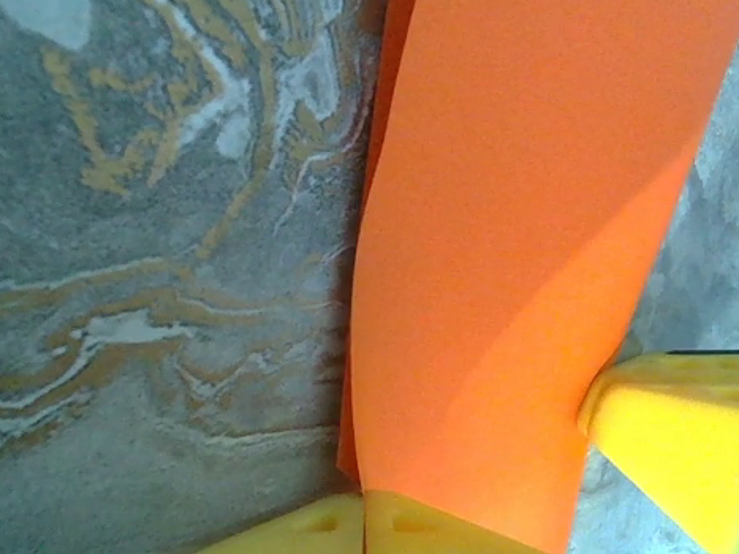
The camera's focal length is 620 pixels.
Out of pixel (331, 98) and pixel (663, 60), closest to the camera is pixel (331, 98).
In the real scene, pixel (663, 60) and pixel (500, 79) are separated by 5.4 cm, point to point.
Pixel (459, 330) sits 9.9 cm from the camera.
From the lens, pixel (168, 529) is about 7.2 cm away.
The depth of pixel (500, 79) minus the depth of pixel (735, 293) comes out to -14.1 cm.
